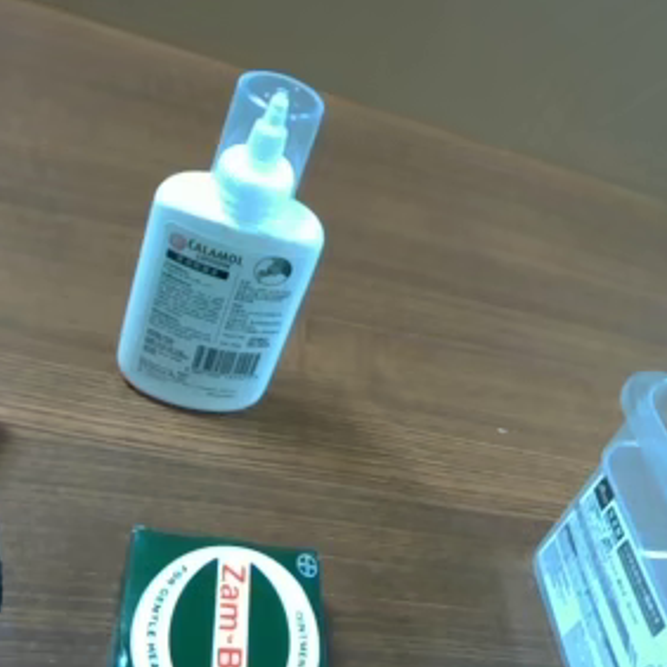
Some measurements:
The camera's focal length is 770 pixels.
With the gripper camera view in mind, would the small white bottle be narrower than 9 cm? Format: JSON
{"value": true}
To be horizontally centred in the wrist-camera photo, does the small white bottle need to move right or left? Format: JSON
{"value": "right"}
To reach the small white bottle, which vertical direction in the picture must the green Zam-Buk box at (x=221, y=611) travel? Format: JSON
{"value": "up"}
